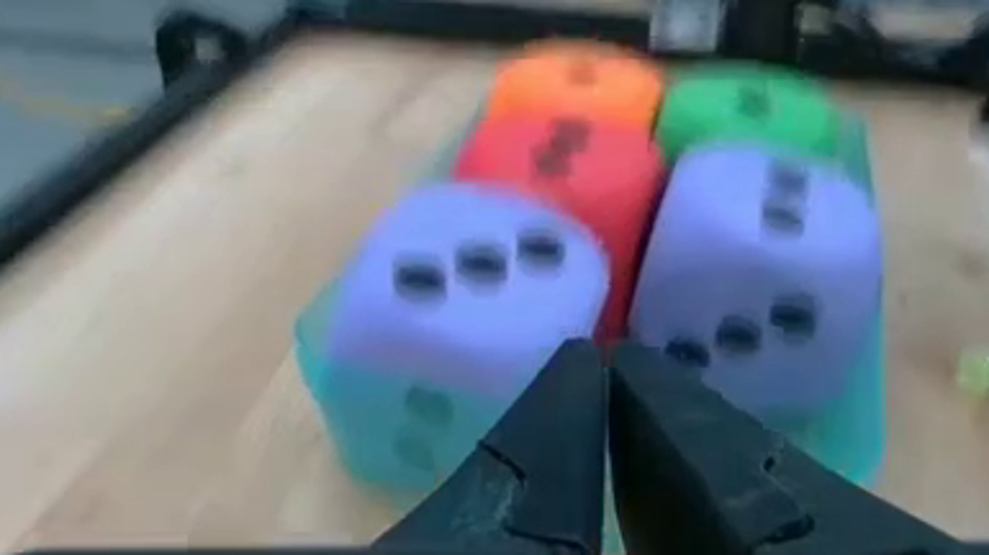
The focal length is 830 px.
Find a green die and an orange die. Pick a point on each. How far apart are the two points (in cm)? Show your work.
Green die: at (748, 101), depth: about 39.0 cm
Orange die: at (586, 80), depth: about 40.7 cm
Difference in the image plane: about 7.6 cm
Depth difference = 40.7 - 39.0 = 1.7 cm
Distance = sqrt(difference in the image plane^2 + depth difference^2) = sqrt(7.6^2 + 1.7^2) = 7.8 cm
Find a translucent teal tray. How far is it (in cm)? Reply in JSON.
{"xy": [389, 432], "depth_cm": 27.2}
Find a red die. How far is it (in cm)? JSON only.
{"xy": [581, 163], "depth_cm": 33.1}
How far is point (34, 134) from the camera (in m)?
2.287
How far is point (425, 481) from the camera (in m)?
0.285
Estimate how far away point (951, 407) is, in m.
0.336
